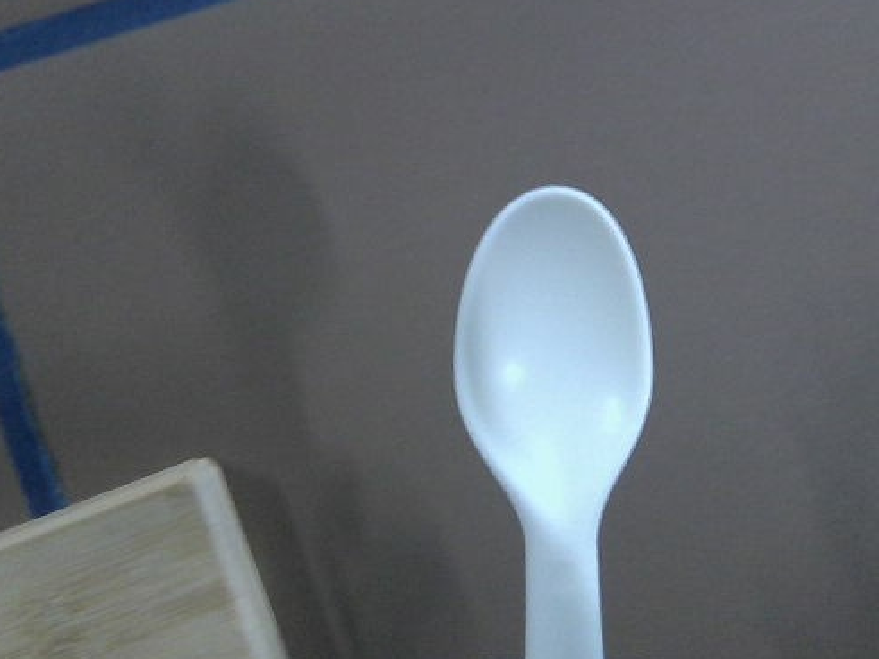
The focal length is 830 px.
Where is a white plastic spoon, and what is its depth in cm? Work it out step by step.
Position in the image: (552, 326)
Edge pixels: (473, 439), (636, 439)
Apparent size = 636 - 473 = 163 px
Physical size ~ 2.9 cm
Depth = focal length * physical size / apparent size = 830 * 2.9 / 163 = 14.8 cm
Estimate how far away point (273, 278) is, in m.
0.232
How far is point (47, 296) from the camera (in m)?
0.225
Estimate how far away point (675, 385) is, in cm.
24.3
